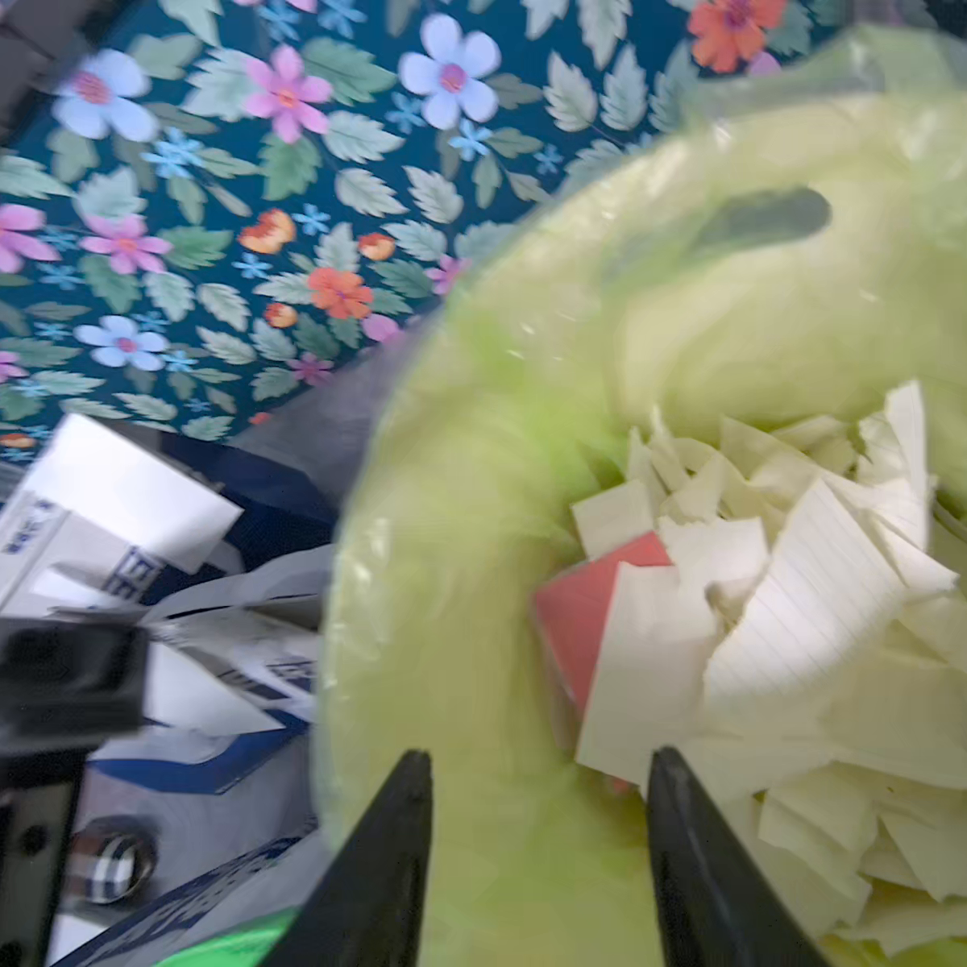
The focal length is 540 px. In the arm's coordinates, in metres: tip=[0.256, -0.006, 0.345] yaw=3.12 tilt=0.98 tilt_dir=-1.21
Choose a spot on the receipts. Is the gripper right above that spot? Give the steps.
Receipts: at (813, 603)
Where the gripper would land: (730, 749)
Error right in the picture ≈ 0.045 m
Error up in the picture ≈ 0.056 m
Picture right, in the arm's axes = (cos(yaw), sin(yaw)) = (cos(3.12), sin(3.12)) = (-1.000, 0.022)
Picture up, in the arm's axes = (-sin(yaw), cos(yaw)) = (-0.022, -1.000)
Move = error right * picture right + error up * picture up = 0.045 * (-1.000, 0.022) + 0.056 * (-0.022, -1.000) = (-0.046, -0.055) m
Target = tip + move = (0.256, -0.006) + (-0.046, -0.055) = (0.210, -0.061) m
Length of the move = sqrt((-0.046)^2 + (-0.055)^2) = 0.072 m
Lined up (within 0.02 m)? 0.072 >= 0.02, so no
